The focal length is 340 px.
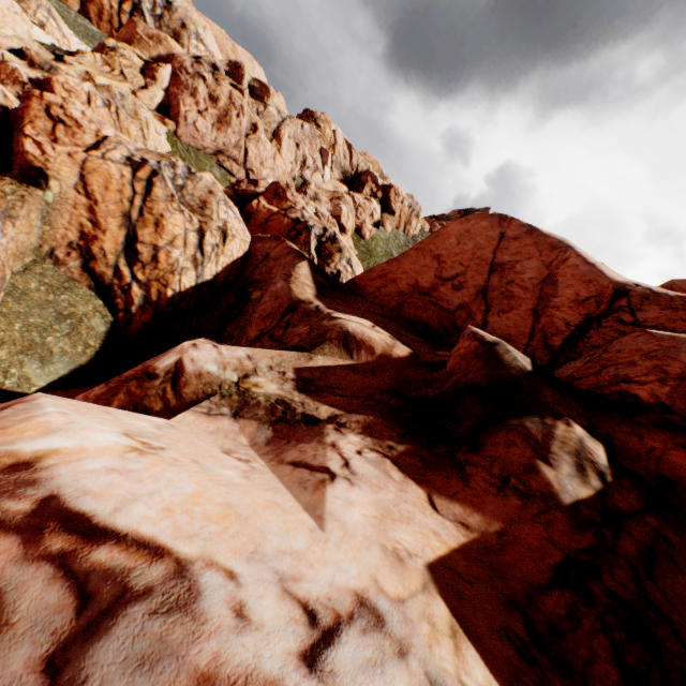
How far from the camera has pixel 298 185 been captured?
4159 cm

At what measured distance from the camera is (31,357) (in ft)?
42.3

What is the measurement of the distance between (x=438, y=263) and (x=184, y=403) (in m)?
19.6

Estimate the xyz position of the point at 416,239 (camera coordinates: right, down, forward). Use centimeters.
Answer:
(1297, -1827, 6059)

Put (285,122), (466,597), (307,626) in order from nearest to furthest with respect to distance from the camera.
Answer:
(307,626) < (466,597) < (285,122)

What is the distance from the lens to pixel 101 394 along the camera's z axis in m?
9.28

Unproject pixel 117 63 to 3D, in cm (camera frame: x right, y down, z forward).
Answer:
(-1688, -2089, 2566)

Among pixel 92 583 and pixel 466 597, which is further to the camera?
pixel 466 597

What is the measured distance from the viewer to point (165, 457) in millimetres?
5211

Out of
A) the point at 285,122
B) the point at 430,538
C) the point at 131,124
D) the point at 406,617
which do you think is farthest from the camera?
the point at 285,122

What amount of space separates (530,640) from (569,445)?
4.98 m

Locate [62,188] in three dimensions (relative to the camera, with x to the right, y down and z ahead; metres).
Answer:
(-12.69, -7.01, 15.53)

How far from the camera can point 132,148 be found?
18031 millimetres

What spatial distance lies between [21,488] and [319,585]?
3393mm

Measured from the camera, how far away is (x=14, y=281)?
13898 mm

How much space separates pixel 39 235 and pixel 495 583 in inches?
802

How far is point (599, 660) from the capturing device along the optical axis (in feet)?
14.7

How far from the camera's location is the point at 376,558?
4.83m

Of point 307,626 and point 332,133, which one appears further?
point 332,133

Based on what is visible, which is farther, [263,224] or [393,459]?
[263,224]

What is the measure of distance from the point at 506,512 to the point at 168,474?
6.17m

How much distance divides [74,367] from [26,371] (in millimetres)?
1571

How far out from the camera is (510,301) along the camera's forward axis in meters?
20.1
